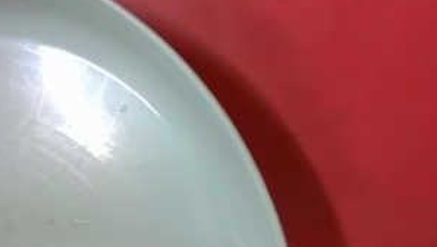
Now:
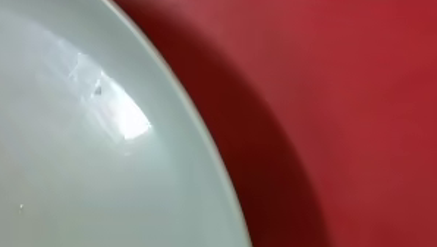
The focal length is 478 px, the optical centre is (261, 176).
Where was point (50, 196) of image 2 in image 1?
[19, 225]
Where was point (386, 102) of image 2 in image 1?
[310, 134]
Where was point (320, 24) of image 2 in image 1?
[253, 70]
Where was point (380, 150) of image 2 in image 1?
[307, 175]
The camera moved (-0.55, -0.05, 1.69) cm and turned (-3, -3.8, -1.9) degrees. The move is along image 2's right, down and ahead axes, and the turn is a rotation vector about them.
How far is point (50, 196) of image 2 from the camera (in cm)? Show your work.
Match in image 1: (19, 225)
Lens distortion: small
Without the rotation = (19, 225) rotated by (3, 3.8, 1.9) degrees = (57, 191)
Shift in x = 57 − 50 = 7 px, too small to triangulate
Depth ≈ 11.4 cm
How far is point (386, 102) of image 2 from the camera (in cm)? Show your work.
Match in image 1: (310, 134)
Lens distortion: small
Without the rotation = (310, 134) rotated by (3, 3.8, 1.9) degrees = (345, 110)
Shift in x = 345 − 386 = -41 px
Pixels from centre = 345 − 261 = 84 px
Depth = (focal length × move right − pixels from centre × move ahead) ÷ shift = (478 × (-0.55) − 84 × 1.69) ÷ (-41) = (-262.9 − 141.96) ÷ (-41) = -404.86 ÷ (-41) = 9.9 cm
